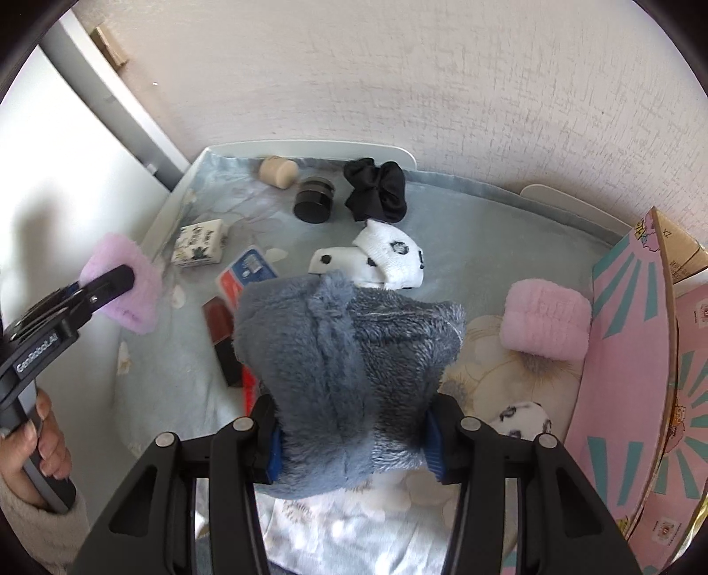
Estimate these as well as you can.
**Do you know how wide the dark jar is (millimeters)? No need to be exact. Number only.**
34

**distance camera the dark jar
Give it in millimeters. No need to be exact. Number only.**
217

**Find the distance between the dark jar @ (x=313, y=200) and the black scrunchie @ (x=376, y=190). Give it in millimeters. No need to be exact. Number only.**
56

